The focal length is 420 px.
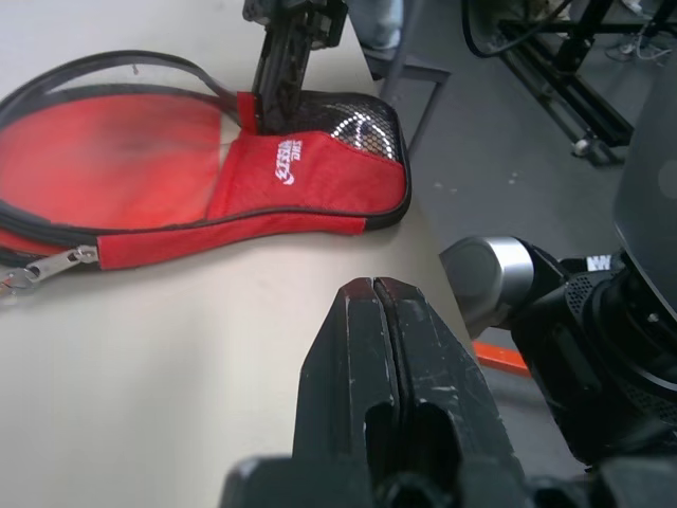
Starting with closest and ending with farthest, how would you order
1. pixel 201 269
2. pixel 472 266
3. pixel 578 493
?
pixel 578 493 → pixel 201 269 → pixel 472 266

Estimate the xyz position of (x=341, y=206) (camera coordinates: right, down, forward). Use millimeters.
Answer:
(2, -30, 262)

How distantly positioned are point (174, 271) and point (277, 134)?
0.119 meters

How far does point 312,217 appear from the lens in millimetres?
252

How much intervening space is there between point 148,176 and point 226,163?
0.049m

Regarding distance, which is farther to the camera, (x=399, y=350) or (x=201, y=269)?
(x=201, y=269)

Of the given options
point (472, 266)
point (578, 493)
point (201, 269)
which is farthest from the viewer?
point (472, 266)

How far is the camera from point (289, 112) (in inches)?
11.32

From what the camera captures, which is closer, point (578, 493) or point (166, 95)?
point (578, 493)

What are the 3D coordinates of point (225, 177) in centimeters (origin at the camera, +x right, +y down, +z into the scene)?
(-7.1, -5.0, 26.7)

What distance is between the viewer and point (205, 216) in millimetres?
248

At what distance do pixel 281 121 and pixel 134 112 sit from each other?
10.6 centimetres

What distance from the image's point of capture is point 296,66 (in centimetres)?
26.8

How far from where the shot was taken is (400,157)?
0.981ft

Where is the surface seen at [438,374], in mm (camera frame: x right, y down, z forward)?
(15, 18, 64)

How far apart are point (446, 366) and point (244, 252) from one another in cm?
20.1

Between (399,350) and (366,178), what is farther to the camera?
(366,178)

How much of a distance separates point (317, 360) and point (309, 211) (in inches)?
7.37

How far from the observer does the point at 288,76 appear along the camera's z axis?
0.887 ft

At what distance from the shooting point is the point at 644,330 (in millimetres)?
264

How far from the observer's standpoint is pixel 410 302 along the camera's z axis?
0.256 feet

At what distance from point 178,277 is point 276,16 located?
16.6 centimetres

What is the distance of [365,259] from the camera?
10.13 inches
